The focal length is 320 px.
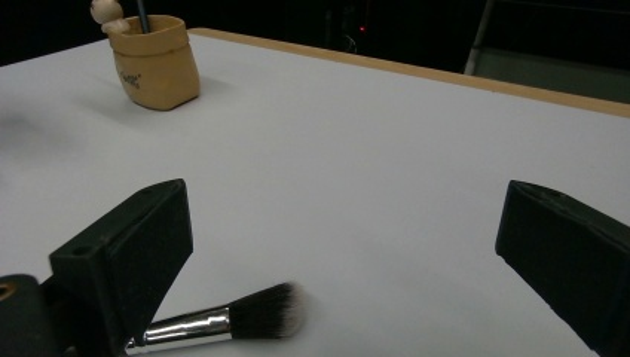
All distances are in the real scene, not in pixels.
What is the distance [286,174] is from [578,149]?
24.6 cm

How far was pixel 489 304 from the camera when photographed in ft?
0.533

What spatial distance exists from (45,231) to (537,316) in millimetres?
288

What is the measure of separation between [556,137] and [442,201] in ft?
0.498

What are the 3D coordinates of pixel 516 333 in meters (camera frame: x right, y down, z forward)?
(0.095, 0.073, 0.151)

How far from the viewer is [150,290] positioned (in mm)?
71

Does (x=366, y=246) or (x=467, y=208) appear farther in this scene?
(x=467, y=208)

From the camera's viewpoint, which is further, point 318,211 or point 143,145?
point 143,145

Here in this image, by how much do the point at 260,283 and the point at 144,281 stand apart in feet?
0.362

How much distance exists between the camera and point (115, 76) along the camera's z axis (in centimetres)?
41.8

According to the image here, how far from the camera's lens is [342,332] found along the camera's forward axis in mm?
153

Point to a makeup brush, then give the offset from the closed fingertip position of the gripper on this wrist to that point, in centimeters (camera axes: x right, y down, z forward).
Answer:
(225, 322), offset (-5.0, 5.9, 3.4)

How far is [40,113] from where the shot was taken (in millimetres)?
336

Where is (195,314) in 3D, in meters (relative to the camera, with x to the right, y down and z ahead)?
(-0.055, 0.063, 0.149)

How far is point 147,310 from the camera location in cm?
7.0

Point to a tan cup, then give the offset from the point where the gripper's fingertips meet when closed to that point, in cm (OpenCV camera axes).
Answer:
[155, 63], offset (-16.1, -11.7, 19.6)

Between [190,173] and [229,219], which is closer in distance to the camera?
[229,219]

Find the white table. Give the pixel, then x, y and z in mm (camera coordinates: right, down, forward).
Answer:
(387,149), at (62, -24, 274)

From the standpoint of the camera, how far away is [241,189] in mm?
235

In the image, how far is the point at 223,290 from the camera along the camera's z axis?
0.171m
